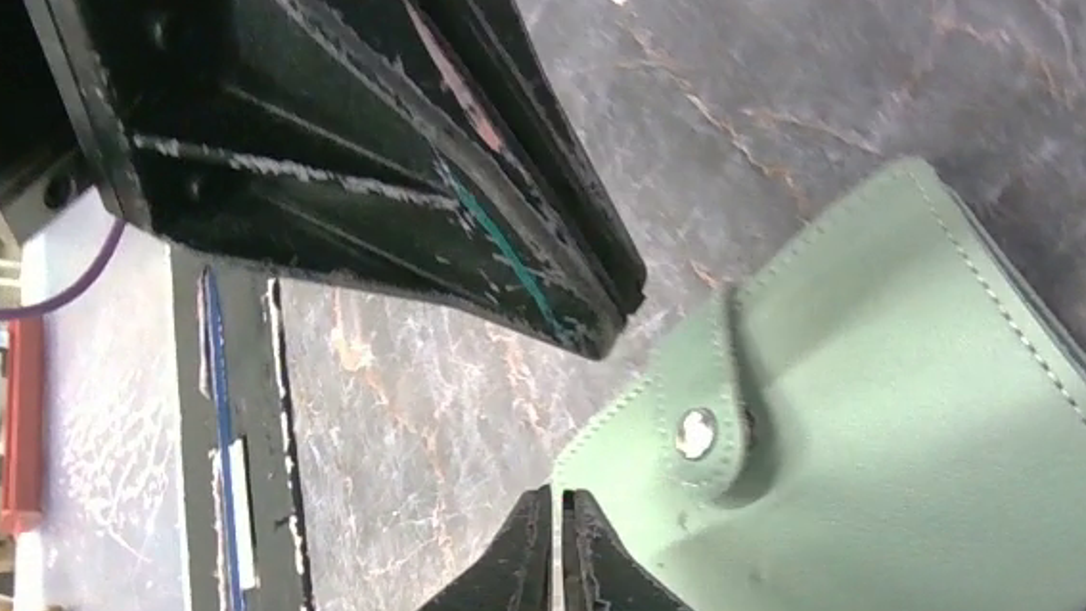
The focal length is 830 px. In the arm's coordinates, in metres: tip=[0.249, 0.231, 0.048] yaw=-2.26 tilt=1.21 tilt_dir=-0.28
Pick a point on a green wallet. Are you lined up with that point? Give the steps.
Green wallet: pixel (870, 468)
Going straight down, the gripper lands at: (648, 508)
Offset right in the picture ≈ 0.049 m
Offset up in the picture ≈ 0.005 m
Picture right, in the arm's axes = (cos(yaw), sin(yaw)) = (cos(-2.26), sin(-2.26)) = (-0.636, -0.772)
Picture up, in the arm's axes = (-sin(yaw), cos(yaw)) = (0.772, -0.636)
Move = offset right × picture right + offset up × picture up = 0.049 × (-0.636, -0.772) + 0.005 × (0.772, -0.636) = (-0.027, -0.041) m
Target = tip + move = (0.249, 0.231) + (-0.027, -0.041) = (0.222, 0.190) m
Distance to move = √((-0.027)² + (-0.041)²) = 0.049 m
Lined up (within 0.02 m)? 0.049 ≥ 0.02, so no
